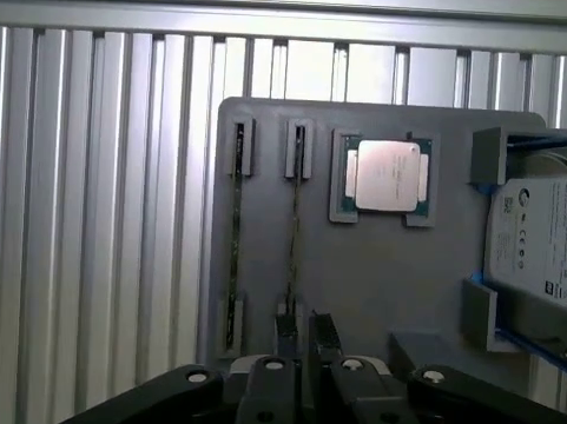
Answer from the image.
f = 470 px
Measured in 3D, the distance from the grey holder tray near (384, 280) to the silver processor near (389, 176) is three inches.
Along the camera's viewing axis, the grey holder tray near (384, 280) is twelve inches out.
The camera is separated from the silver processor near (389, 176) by eleven inches.
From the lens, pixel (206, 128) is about twelve inches away.
